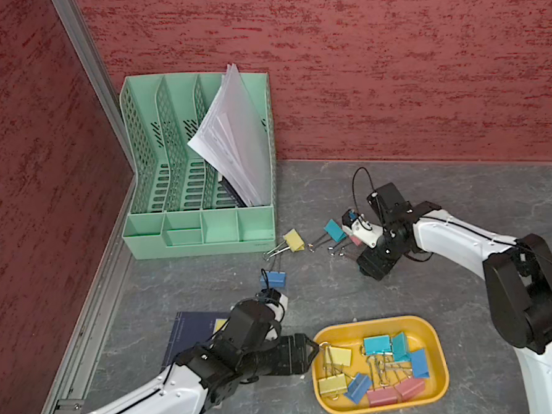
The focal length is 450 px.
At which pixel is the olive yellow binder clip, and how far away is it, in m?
(336, 356), 0.867 m
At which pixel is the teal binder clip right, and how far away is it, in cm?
(401, 342), 88.6 cm
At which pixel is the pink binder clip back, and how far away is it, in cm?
(387, 395), 84.5 cm
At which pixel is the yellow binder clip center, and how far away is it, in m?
(330, 384), 0.835 m
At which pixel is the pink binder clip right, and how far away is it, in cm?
(410, 388), 83.1 cm
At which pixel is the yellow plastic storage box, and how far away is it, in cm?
(379, 366), 87.8 cm
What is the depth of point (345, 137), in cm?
120.9
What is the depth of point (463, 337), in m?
0.924
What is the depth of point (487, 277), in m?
0.583
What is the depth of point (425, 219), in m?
0.744
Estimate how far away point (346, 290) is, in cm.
99.3
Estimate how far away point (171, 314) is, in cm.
94.9
